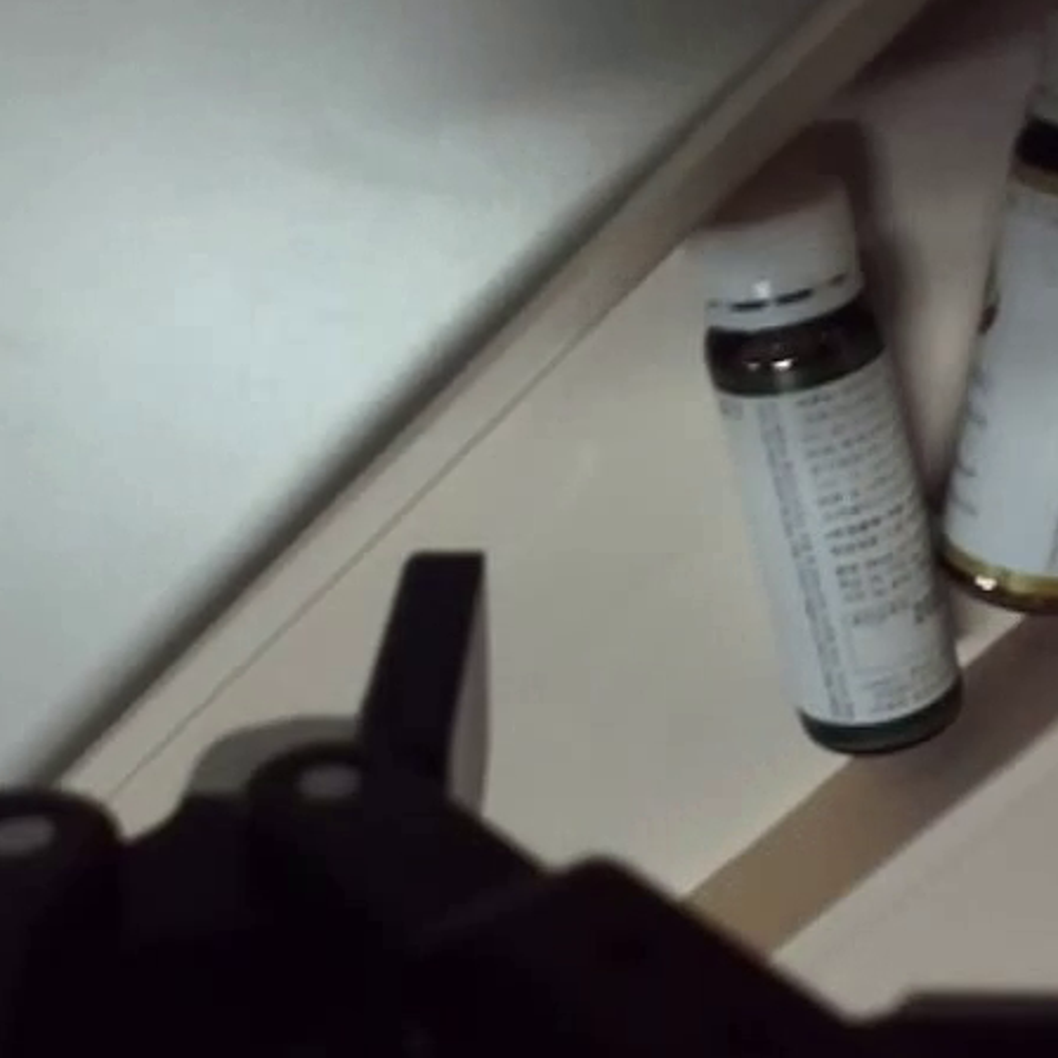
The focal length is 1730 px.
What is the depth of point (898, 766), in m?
0.250
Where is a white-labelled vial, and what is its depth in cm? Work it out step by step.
Position in the image: (851, 541)
Edges: (764, 224), (894, 749)
Size in the image = √((894 − 764)² + (749 − 224)²) = 541 px
Actual size ≈ 7.3 cm
Distance from the camera = focal length × actual size ÷ size in the image = 1730 × 7.3 ÷ 541 = 23.3 cm
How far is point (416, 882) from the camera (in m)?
0.105
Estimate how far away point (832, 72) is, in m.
0.213
